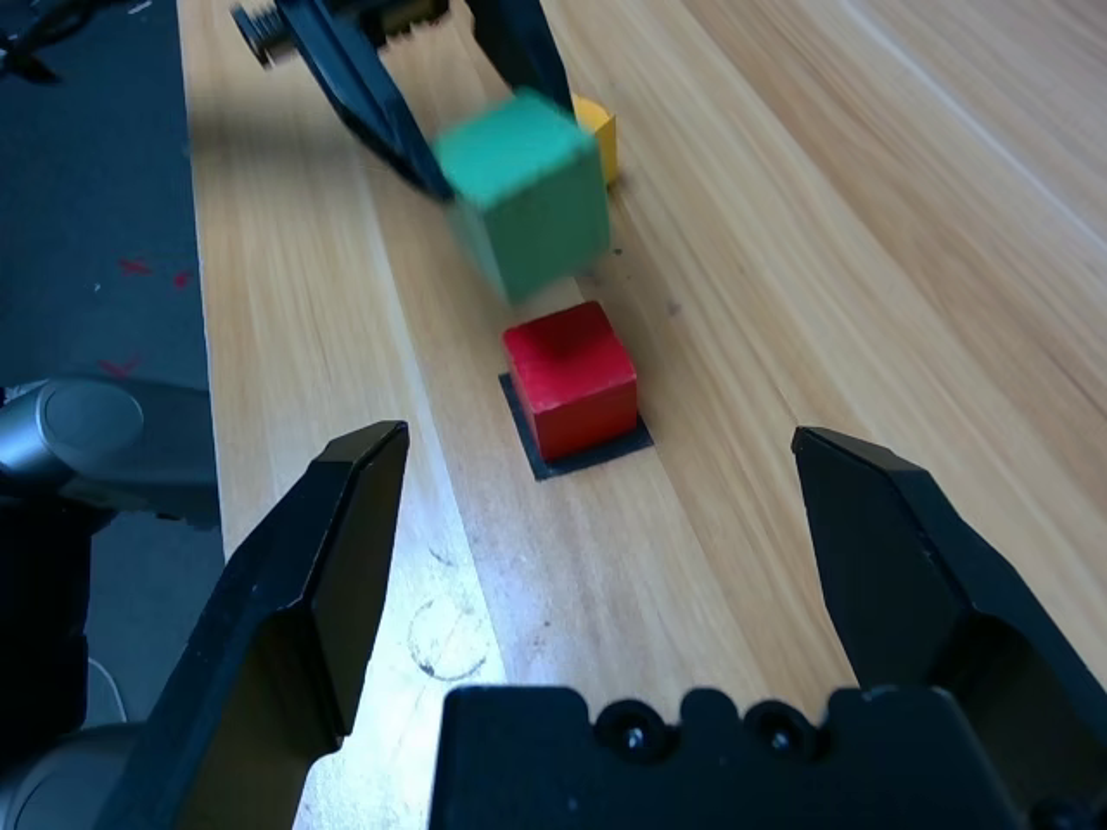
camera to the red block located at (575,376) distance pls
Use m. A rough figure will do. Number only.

0.24

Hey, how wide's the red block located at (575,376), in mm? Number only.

42

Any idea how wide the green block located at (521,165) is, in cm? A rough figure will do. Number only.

5

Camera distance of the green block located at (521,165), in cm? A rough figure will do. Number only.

19

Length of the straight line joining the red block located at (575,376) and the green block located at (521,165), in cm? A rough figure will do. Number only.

8

